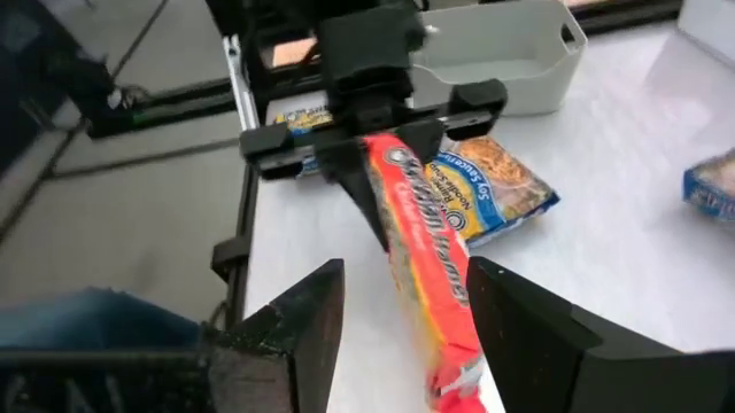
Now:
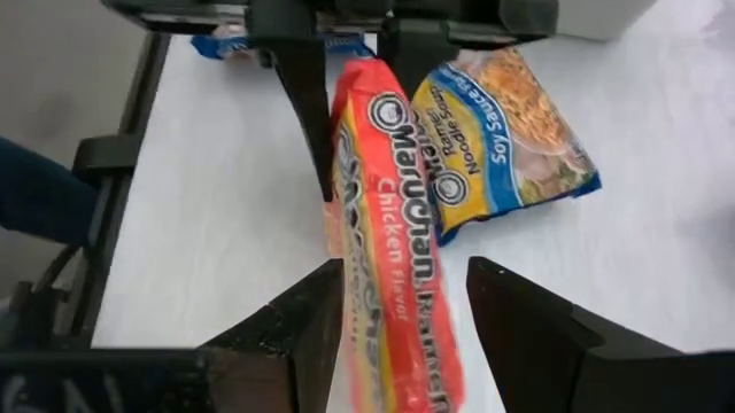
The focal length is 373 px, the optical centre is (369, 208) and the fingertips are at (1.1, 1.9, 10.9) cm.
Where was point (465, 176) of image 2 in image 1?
[463, 211]
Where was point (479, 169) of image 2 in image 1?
[471, 205]
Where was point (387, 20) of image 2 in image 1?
[397, 125]
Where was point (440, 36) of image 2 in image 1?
[432, 123]
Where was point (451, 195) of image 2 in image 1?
[456, 225]
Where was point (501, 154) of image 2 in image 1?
[484, 193]
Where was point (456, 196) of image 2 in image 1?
[459, 225]
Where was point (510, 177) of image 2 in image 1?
[494, 206]
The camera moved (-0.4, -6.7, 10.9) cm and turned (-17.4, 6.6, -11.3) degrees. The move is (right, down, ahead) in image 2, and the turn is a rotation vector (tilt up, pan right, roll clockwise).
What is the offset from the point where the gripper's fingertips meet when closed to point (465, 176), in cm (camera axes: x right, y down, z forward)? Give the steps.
Same point in image 1: (463, 211)
Lens distortion: small
Corrected for the turn = (463, 211) rotated by (17.4, -6.6, 11.3) degrees = (430, 111)
Disparity in y = 111 - 176 = -65 px
Pixels from centre = 111 - 208 = -97 px
Depth = (focal length * move down - pixels from centre * move ahead) / disparity = (373 * (-6.7) - (-97) * 10.9) / (-65) = (-2499.1 - (-1057.3)) / (-65) = -1441.8 / (-65) = 22.2 cm
Right of the camera = (x - centre x) * depth / focal length = (465 - 369) * 22.2 / 373 = 5.7 cm
Down from the camera = (y - centre y) * depth / focal length = (176 - 208) * 22.2 / 373 = -1.9 cm
Offset = (right, down, depth) - fingertips = (5.7, -1.9, 22.2) - (1.1, 1.9, 10.9) = (4.6, -3.8, 11.3) cm
Would closing now pinch that exact spot? no
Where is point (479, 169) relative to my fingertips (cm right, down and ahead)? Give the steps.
Same point in image 1: (471, 205)
Lens distortion: small
Corrected for the turn = (471, 205) rotated by (17.4, -6.6, 11.3) degrees = (439, 107)
Disparity in y = 107 - 169 = -62 px
Pixels from centre = 107 - 208 = -101 px
Depth = (focal length * move down - pixels from centre * move ahead) / disparity = (373 * (-6.7) - (-101) * 10.9) / (-62) = (-2499.1 - (-1100.9)) / (-62) = -1398.2 / (-62) = 22.6 cm
Right of the camera = (x - centre x) * depth / focal length = (479 - 369) * 22.6 / 373 = 6.7 cm
Down from the camera = (y - centre y) * depth / focal length = (169 - 208) * 22.6 / 373 = -2.4 cm
Offset = (right, down, depth) - fingertips = (6.7, -2.4, 22.6) - (1.1, 1.9, 10.9) = (5.6, -4.3, 11.7) cm
Would closing now pinch that exact spot? no
